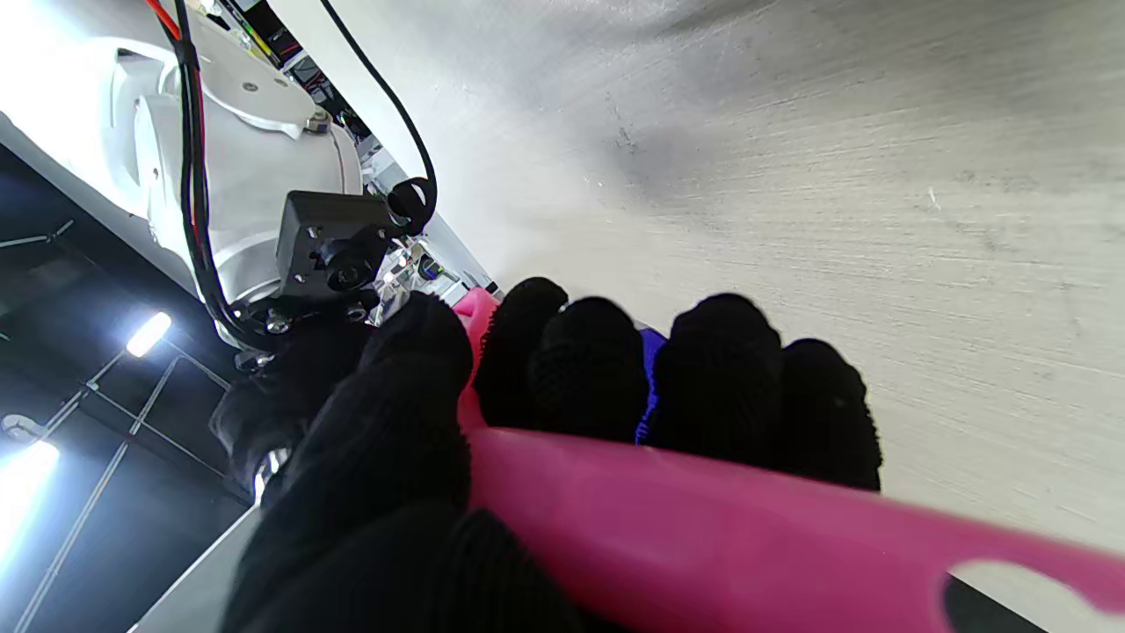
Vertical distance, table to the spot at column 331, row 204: 14.5 cm
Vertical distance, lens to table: 14.9 cm
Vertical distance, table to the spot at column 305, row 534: 17.8 cm
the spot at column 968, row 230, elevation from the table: 0.0 cm
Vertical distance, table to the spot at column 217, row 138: 16.3 cm
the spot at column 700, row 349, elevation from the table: 11.6 cm
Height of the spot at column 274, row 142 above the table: 14.4 cm
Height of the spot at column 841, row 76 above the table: 0.0 cm
